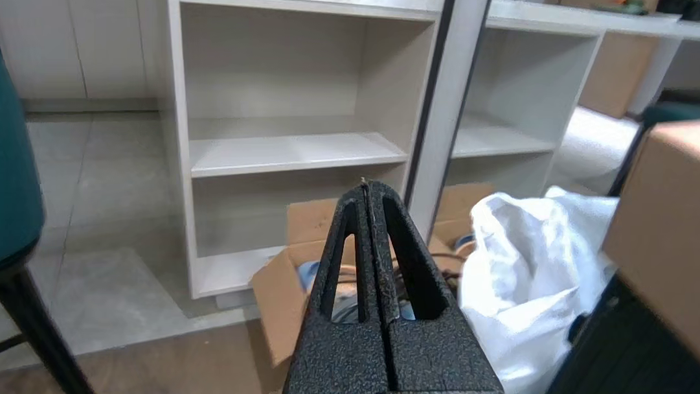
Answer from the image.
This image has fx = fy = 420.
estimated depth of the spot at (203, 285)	104 centimetres
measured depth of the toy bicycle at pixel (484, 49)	Not in the image
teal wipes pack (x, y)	Not found
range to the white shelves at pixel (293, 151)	101 centimetres
